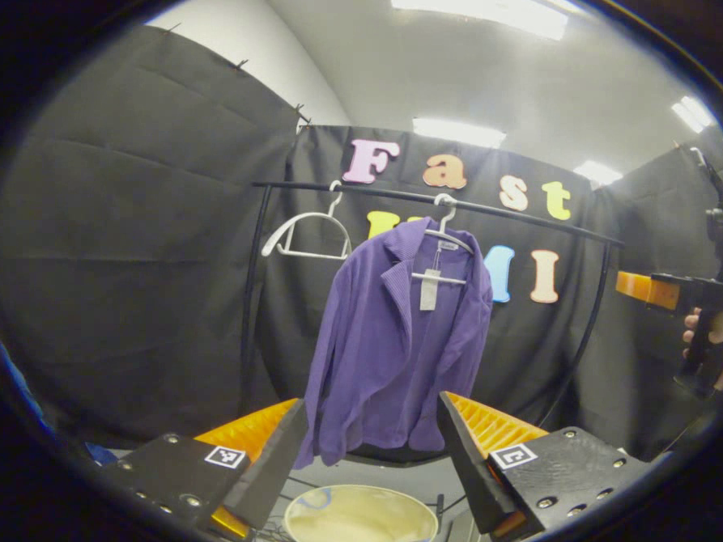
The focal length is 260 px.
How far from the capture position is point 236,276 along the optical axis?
1.14 metres

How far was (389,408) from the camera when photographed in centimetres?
51.9

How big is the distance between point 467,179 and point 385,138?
553mm

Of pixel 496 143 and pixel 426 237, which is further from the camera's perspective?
pixel 496 143

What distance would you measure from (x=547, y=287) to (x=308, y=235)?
1.26 m

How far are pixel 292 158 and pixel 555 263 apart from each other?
1.58 m

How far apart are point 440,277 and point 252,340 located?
1.09 meters

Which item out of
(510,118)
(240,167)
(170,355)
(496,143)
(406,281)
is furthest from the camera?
(496,143)

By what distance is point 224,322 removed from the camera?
1.08 m

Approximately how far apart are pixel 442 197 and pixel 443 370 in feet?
1.43

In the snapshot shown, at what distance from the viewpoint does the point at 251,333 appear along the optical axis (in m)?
1.21

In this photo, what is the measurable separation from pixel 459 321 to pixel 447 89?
8.671 feet

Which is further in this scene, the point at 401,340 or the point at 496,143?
the point at 496,143

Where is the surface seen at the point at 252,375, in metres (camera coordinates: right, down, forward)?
(-0.581, 0.631, 1.181)

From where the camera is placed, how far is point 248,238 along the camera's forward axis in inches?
46.26

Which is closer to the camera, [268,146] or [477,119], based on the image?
[268,146]

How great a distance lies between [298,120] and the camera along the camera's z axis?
138.1 cm

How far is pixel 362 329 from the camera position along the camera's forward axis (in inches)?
16.89

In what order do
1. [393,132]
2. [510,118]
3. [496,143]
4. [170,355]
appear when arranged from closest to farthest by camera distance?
[170,355]
[393,132]
[510,118]
[496,143]

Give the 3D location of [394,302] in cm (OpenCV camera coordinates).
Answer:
(5.2, 5.6, 40.1)

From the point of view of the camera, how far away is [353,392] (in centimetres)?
42.8

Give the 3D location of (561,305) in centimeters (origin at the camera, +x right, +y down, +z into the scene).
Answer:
(102.0, 20.4, 102.2)

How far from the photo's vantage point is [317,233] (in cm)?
127.6
